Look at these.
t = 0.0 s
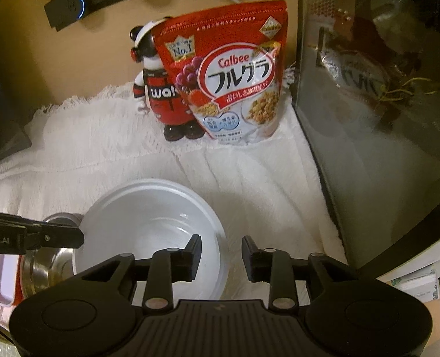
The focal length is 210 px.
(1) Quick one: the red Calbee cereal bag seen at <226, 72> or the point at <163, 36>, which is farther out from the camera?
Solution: the red Calbee cereal bag seen at <226, 72>
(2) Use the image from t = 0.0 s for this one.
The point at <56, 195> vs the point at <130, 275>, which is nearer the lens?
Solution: the point at <130, 275>
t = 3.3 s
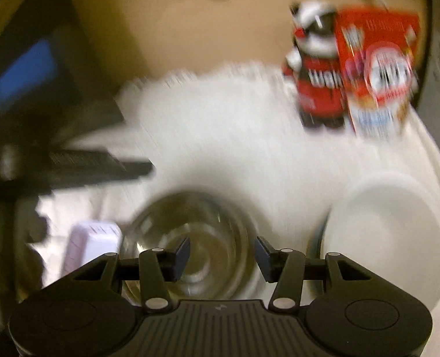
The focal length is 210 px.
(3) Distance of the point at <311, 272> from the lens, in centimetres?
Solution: 8.1 centimeters
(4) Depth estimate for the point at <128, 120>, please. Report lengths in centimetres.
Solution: 46.1 centimeters
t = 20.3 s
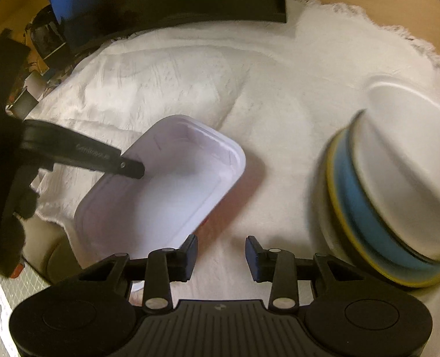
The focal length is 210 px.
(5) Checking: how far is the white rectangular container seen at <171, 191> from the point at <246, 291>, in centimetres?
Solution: 11.6 centimeters
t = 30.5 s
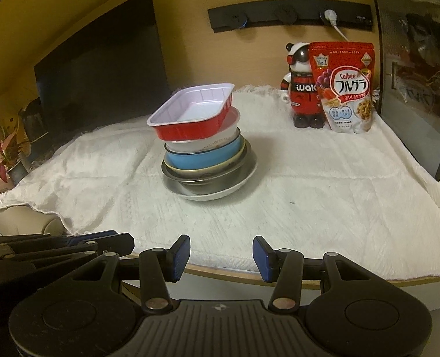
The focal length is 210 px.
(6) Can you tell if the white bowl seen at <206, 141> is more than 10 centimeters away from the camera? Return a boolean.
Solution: true
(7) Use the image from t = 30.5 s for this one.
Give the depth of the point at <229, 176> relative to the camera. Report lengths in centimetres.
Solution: 35.6 centimeters
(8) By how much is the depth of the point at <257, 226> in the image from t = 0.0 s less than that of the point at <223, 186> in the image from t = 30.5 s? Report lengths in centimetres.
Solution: 5.7 centimeters
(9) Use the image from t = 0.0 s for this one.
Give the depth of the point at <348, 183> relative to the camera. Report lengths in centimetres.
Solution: 22.8 centimeters
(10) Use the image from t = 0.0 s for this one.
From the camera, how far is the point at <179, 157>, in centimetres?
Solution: 40.2 centimeters
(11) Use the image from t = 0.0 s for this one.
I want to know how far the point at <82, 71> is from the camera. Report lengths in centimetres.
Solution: 39.9 centimeters
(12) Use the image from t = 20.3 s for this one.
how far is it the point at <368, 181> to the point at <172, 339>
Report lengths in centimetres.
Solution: 11.9 centimeters
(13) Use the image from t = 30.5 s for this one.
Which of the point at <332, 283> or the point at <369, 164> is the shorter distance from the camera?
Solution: the point at <332, 283>
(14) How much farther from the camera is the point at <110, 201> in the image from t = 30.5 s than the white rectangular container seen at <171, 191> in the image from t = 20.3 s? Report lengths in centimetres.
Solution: 23.6 centimeters
